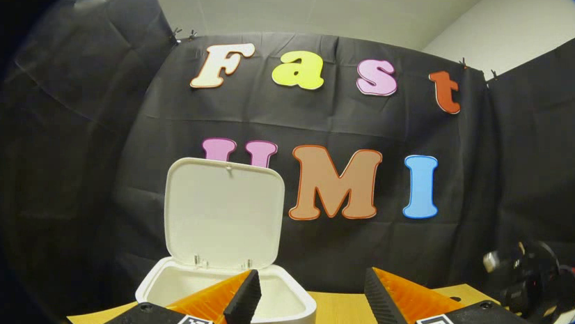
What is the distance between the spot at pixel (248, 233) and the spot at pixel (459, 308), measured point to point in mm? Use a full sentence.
A straight line from the spot at pixel (248, 233) to the spot at pixel (459, 308) would be 297 mm long.
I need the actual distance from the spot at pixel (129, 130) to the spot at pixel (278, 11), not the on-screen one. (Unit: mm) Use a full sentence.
The spot at pixel (278, 11) lies at a distance from the spot at pixel (129, 130) of about 2036 mm.
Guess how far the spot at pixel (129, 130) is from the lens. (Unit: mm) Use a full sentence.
The picture puts the spot at pixel (129, 130) at a depth of 818 mm.
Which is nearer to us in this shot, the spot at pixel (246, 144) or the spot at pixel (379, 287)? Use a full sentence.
In this photo, of the spot at pixel (246, 144) and the spot at pixel (379, 287), the one closer to the camera is the spot at pixel (379, 287).
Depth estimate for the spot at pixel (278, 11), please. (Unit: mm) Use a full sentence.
The distance from the camera to the spot at pixel (278, 11) is 1848 mm.
